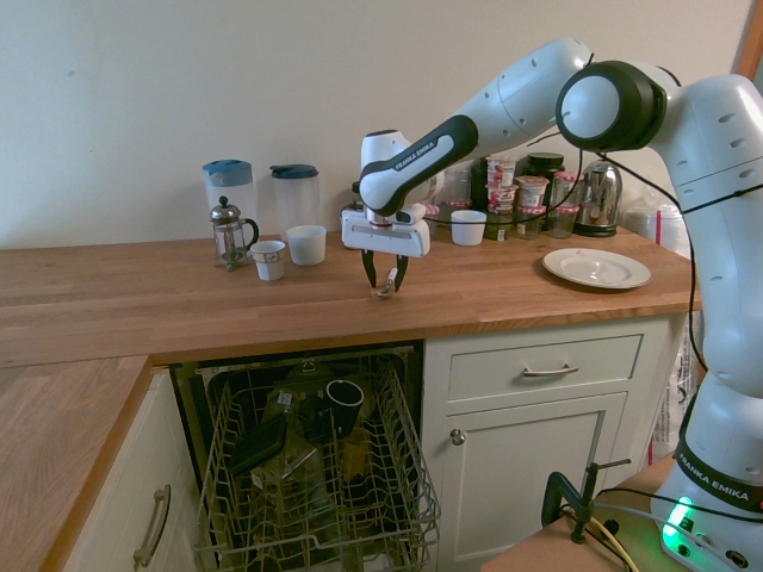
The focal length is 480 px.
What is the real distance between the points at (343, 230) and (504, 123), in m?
0.46
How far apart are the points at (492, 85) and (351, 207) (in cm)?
42.8
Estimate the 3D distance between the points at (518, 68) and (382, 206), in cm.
30.5
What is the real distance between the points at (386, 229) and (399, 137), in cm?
19.3
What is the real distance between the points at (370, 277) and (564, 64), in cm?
60.6
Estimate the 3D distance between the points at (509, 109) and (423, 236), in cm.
35.5
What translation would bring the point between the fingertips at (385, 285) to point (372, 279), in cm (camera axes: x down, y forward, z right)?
-1.4, 0.7, -3.0
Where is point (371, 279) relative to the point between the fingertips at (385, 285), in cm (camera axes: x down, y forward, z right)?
-1.4, 0.1, -3.3
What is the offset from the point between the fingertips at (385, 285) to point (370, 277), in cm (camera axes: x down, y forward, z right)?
-1.9, -0.5, -3.6
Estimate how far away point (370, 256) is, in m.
1.08
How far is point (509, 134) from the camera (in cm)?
71.5
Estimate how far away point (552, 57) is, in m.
0.64
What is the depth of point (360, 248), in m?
1.08
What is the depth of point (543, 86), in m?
0.65
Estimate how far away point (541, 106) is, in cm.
66.4
